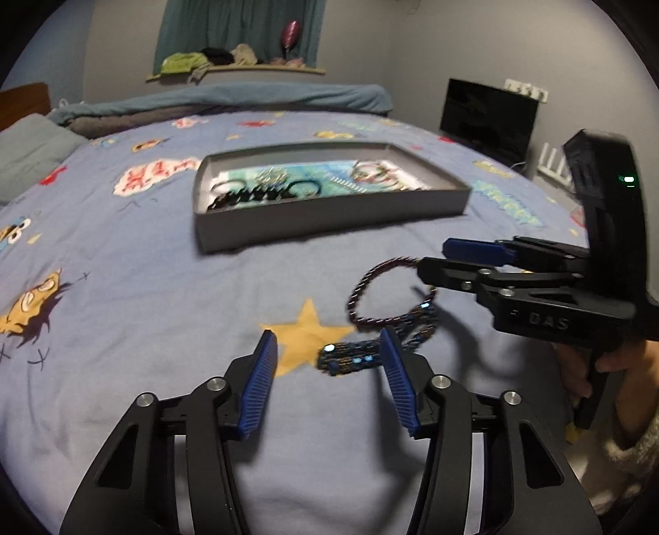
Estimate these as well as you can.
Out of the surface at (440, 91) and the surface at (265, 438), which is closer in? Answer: the surface at (265, 438)
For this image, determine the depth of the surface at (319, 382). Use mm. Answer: roughly 120mm
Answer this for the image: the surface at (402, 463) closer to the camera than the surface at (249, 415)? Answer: no
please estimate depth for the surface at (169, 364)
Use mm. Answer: roughly 106mm
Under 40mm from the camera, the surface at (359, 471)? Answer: no
